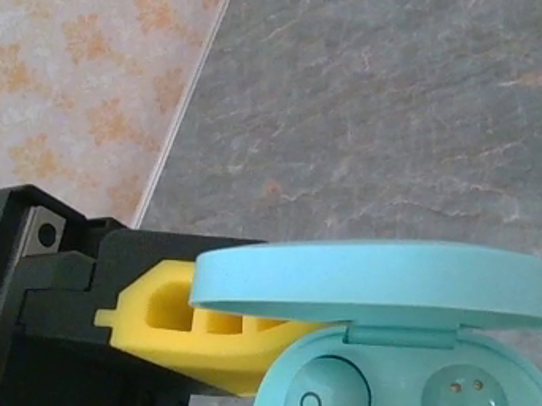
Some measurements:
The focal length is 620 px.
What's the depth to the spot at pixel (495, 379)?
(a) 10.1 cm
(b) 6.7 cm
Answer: (a)
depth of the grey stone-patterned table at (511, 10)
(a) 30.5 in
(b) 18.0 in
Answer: (b)
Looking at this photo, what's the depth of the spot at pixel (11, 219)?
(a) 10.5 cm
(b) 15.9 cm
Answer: (b)
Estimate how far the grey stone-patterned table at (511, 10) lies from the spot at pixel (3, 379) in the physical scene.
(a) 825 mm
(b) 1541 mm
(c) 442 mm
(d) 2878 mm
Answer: (c)
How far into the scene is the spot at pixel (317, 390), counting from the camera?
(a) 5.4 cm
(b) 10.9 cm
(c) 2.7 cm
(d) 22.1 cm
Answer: (b)
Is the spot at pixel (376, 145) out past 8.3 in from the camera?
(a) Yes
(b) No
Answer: (a)
